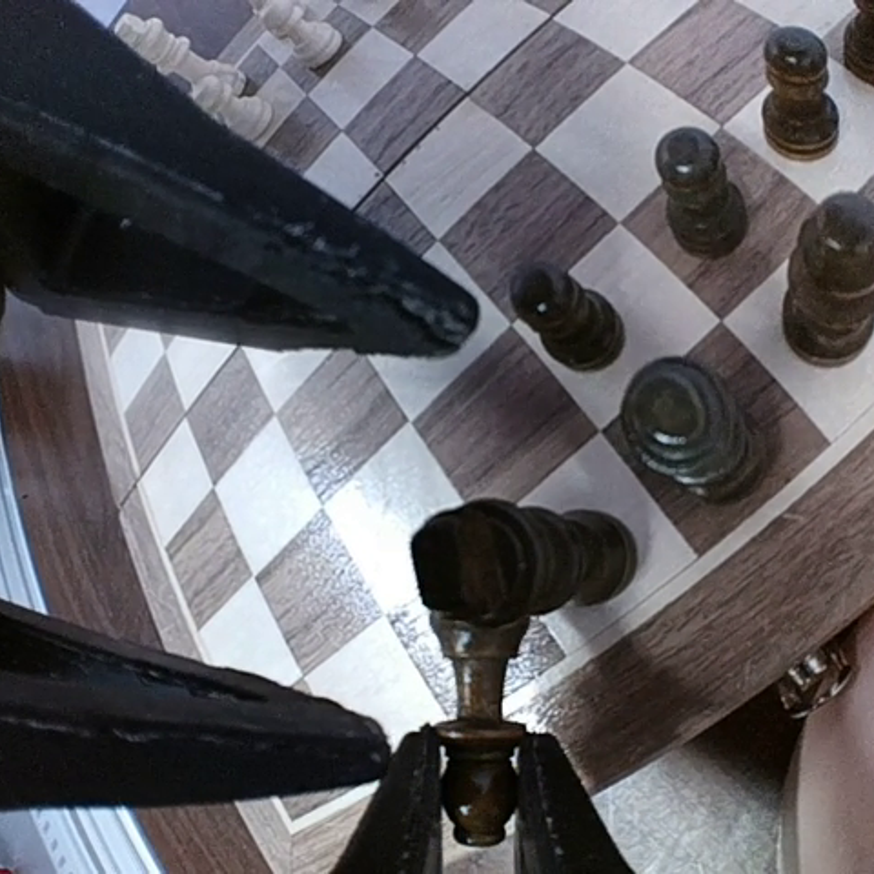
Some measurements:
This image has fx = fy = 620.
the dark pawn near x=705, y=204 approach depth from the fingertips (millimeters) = 38
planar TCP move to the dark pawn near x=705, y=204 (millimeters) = 37 right / 84 up
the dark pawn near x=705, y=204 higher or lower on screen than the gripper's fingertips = higher
